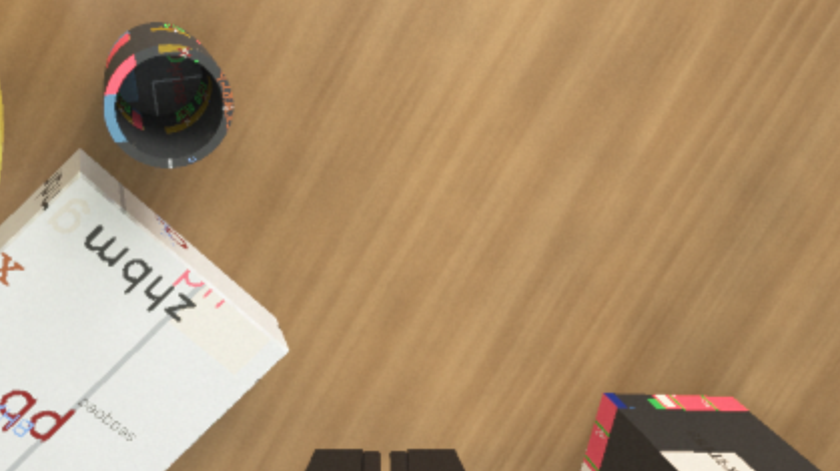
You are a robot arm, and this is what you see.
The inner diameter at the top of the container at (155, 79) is 2.6 cm.
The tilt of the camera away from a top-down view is 29°.
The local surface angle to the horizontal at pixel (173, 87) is 0°.
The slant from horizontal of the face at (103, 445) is 0°.
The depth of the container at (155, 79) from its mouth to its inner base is 3.8 cm.
